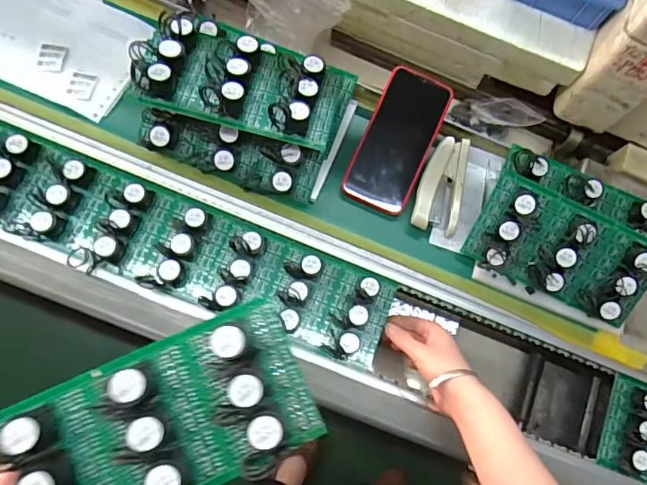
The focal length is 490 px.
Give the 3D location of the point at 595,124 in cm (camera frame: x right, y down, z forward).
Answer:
(36.9, -16.0, 63.0)

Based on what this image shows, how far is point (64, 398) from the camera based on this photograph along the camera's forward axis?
345 mm

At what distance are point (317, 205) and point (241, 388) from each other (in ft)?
0.91

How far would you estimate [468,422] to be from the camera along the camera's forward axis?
0.44 meters

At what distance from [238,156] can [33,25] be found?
28.2 centimetres

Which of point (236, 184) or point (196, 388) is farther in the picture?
point (236, 184)

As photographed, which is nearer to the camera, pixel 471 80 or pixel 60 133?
pixel 60 133

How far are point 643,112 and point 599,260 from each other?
0.23 metres

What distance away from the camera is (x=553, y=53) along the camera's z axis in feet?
1.92

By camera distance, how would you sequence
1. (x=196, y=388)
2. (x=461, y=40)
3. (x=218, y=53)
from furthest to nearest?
(x=461, y=40) > (x=218, y=53) > (x=196, y=388)

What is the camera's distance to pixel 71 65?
1.904 feet

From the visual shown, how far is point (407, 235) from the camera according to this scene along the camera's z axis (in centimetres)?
56.3

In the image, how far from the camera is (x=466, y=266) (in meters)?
0.56

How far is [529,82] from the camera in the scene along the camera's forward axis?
0.64 m

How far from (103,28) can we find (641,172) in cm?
71.1

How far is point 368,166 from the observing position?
0.56 metres

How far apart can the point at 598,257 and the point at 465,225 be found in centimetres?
15.0

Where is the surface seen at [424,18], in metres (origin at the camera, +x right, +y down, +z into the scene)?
(0.129, -0.286, 0.611)

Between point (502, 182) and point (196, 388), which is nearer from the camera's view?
point (196, 388)

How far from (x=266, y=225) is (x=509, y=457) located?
1.120ft

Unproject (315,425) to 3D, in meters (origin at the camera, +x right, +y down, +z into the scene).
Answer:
(-0.005, 0.128, 0.342)

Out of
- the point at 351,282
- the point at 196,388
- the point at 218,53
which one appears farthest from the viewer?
the point at 351,282

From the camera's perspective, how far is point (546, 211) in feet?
1.68
